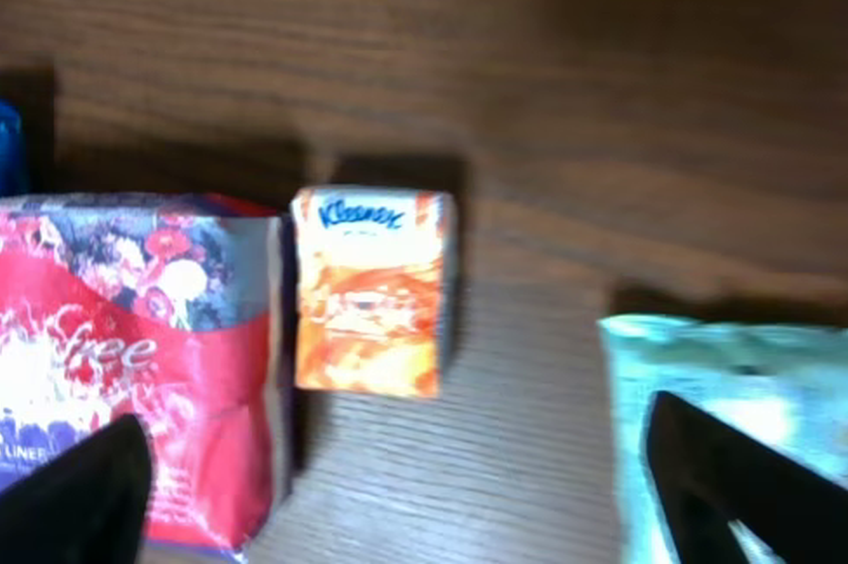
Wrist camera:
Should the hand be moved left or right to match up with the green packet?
That's right.
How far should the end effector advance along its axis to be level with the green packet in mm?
71 mm ahead.
